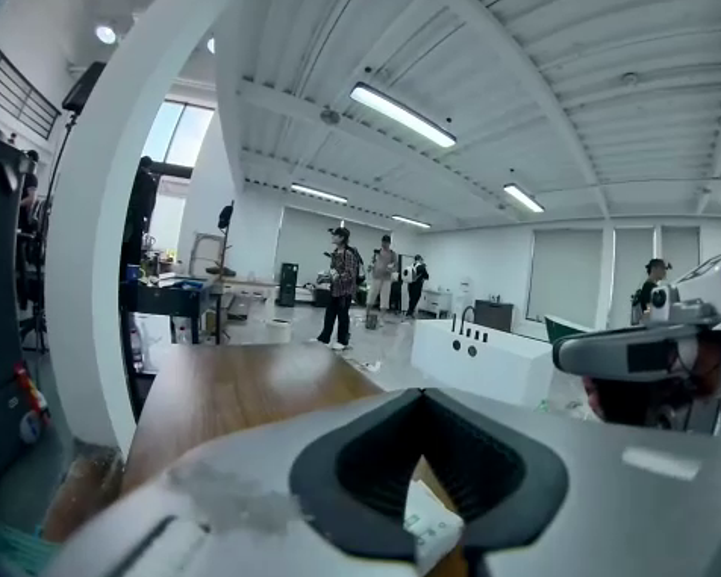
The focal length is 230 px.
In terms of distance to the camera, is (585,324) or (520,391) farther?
(585,324)

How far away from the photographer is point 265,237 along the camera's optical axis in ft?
17.282

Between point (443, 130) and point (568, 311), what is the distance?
409.0 cm

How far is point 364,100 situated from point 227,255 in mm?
4744

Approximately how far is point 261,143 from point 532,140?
388.6 cm

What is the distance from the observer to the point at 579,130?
1379 mm

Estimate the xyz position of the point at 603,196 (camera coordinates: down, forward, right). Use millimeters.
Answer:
(-1403, 2088, 3602)

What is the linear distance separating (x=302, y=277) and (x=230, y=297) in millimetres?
1563

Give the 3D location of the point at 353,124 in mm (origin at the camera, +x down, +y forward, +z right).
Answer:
(-1915, 2371, -159)

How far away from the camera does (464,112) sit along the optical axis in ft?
5.942

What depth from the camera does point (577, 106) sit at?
1123 mm

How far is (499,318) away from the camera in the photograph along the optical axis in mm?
4421

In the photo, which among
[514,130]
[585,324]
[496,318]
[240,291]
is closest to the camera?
[514,130]

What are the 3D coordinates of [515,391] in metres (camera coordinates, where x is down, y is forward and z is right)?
(0.894, 1.546, 1.241)

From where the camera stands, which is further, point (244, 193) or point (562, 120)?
point (244, 193)

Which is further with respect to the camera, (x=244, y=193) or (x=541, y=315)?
(x=244, y=193)

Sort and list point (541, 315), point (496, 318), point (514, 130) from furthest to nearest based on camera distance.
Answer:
point (496, 318) → point (541, 315) → point (514, 130)

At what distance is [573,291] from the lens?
3.224 m

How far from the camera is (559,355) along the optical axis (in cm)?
12.9

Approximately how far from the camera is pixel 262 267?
17.561ft

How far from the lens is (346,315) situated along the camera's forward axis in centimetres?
300.3

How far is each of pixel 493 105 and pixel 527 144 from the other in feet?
2.635

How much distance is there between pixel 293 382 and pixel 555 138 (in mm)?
3183
